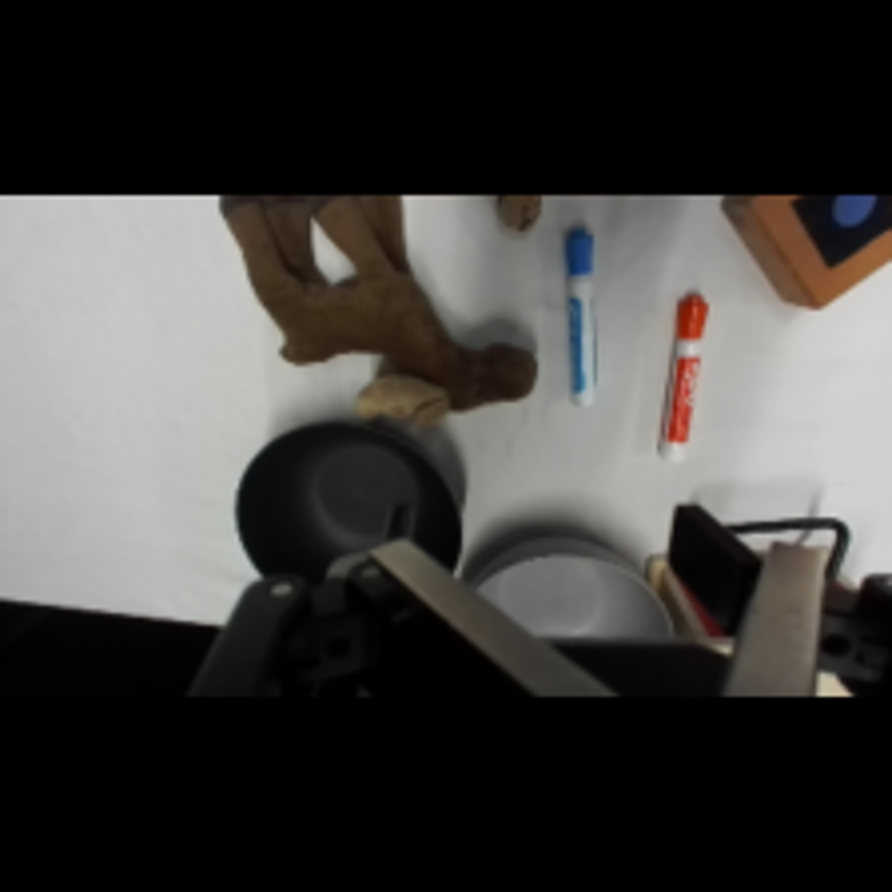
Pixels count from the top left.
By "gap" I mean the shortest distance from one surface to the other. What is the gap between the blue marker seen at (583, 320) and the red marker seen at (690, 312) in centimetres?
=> 5.4 centimetres
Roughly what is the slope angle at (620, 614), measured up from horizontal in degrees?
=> 32°
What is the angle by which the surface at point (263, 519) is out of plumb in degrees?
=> 26°
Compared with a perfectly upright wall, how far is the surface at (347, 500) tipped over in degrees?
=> 89°
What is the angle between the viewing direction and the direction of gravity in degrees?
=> 22°
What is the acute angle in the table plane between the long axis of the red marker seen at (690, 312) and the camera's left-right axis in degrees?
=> 88°
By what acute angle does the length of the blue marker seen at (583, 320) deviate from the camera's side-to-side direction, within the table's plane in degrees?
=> 84°
